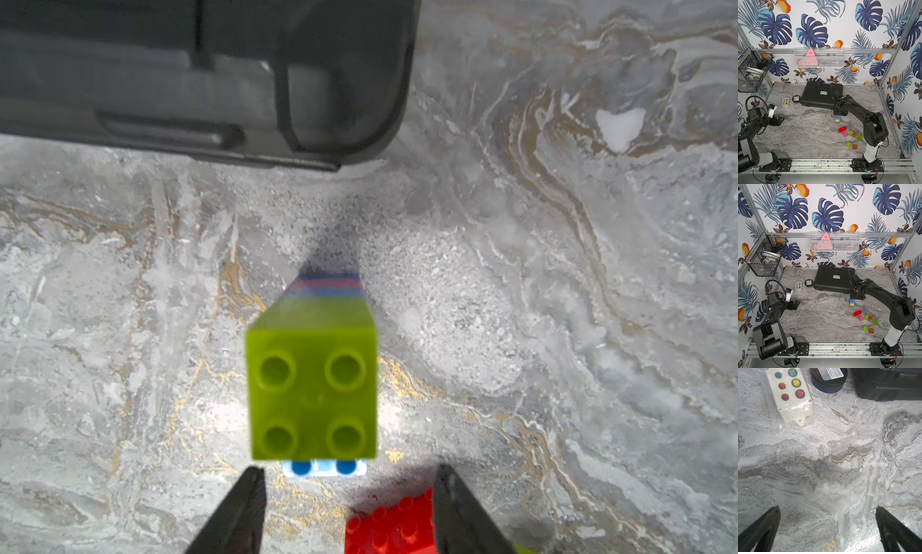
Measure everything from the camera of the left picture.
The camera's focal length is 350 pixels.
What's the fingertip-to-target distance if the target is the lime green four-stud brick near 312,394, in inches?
1.3 inches.
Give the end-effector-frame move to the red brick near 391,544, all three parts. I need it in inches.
0.8 inches to the right, 4.0 inches down and 1.7 inches forward.
